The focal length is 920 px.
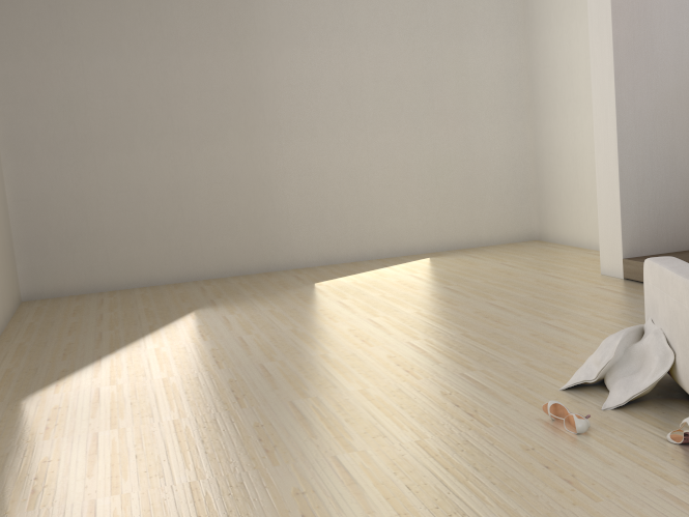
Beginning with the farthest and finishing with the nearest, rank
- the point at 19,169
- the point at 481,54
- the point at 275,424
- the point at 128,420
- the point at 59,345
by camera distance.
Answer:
the point at 481,54, the point at 19,169, the point at 59,345, the point at 128,420, the point at 275,424

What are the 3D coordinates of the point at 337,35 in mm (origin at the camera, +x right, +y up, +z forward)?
(-68, 2255, 9389)

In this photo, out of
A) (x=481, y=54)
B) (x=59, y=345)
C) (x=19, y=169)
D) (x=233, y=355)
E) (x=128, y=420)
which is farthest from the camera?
(x=481, y=54)

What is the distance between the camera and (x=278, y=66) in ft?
30.4

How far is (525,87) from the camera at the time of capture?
994 cm

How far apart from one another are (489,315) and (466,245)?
3.87 meters

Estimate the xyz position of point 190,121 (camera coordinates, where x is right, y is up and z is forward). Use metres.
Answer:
(-1.50, 1.33, 9.12)

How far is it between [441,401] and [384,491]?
109 centimetres

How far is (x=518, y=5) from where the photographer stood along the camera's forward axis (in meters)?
9.83

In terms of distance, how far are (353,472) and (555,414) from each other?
0.94 m

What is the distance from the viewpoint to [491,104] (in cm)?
986

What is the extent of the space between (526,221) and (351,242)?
79.3 inches

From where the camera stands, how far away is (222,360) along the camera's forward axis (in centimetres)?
554

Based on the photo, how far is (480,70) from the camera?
9.79 m

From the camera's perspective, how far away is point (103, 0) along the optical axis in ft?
29.0

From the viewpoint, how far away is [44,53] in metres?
8.74

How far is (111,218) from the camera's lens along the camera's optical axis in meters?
9.02

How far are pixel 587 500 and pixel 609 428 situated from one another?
742 mm

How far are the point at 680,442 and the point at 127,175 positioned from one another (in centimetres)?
676

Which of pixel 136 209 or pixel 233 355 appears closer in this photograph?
pixel 233 355

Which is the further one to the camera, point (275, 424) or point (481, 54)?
point (481, 54)

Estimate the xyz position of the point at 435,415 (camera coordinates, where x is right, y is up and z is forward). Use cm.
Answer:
(40, -69, 400)

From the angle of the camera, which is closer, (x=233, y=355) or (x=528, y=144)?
(x=233, y=355)
